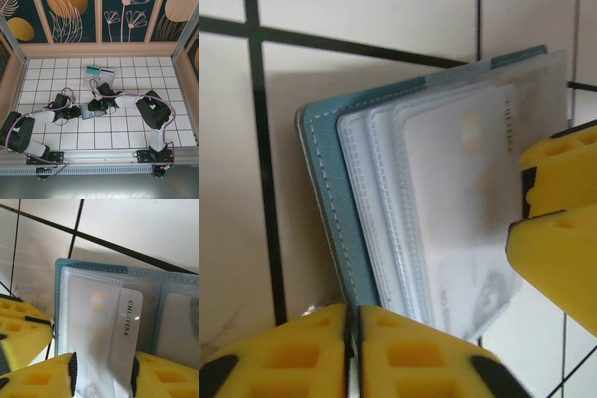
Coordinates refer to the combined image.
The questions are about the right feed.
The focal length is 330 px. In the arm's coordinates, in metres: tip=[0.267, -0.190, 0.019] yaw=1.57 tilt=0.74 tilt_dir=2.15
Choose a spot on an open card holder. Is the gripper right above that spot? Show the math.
Open card holder: pixel (330, 200)
Spot straight below the gripper: (327, 305)
Error right in the picture: about -0.008 m
Error up in the picture: about 0.034 m
Picture right, in the arm's axes = (cos(yaw), sin(yaw)) = (cos(1.57), sin(1.57)) = (0.001, 1.000)
Picture up, in the arm's axes = (-sin(yaw), cos(yaw)) = (-1.000, 0.001)
Move = error right * picture right + error up * picture up = -0.008 * (0.001, 1.000) + 0.034 * (-1.000, 0.001) = (-0.034, -0.008) m
Goal = tip + move = (0.267, -0.190) + (-0.034, -0.008) = (0.233, -0.198) m
Length of the move = sqrt((-0.034)^2 + (-0.008)^2) = 0.035 m
Lined up (within 0.02 m)? 0.035 >= 0.02, so no
